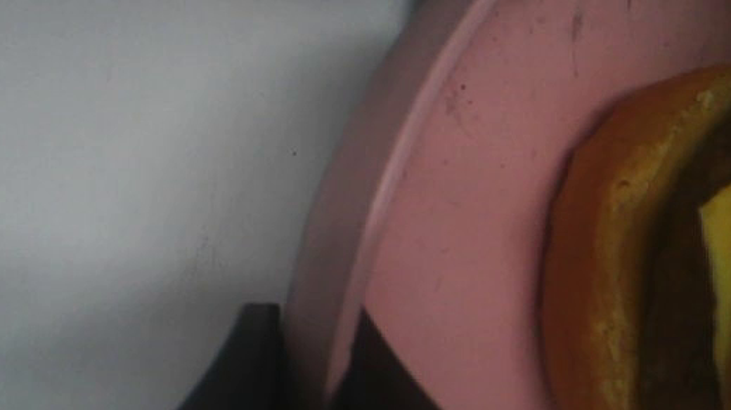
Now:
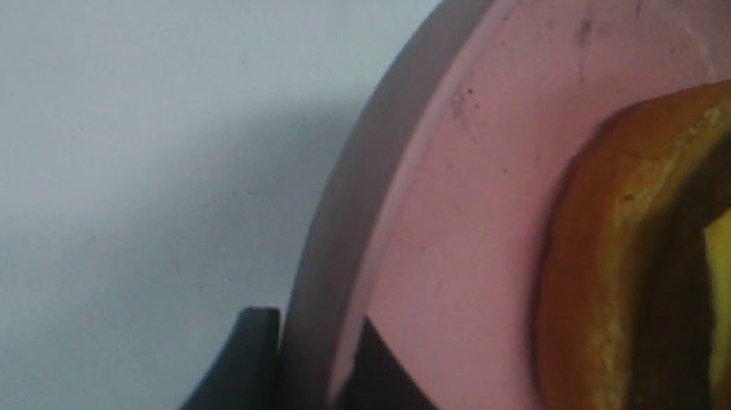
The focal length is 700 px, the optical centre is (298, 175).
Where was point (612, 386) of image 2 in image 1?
moved
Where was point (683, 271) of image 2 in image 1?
moved
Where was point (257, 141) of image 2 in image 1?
out of view
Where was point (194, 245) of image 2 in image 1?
out of view
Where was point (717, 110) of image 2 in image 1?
moved
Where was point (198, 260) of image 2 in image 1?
out of view
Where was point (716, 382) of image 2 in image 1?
moved
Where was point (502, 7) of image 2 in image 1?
moved
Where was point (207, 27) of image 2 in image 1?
out of view
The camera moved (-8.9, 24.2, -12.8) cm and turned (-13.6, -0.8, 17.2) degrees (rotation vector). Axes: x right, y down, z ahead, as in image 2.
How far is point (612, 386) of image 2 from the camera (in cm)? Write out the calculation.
Same point in image 1: it moved, so can't triangulate
Estimated depth ≈ 13.0 cm
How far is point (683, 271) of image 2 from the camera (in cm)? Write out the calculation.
Same point in image 1: it moved, so can't triangulate
Estimated depth ≈ 12.7 cm
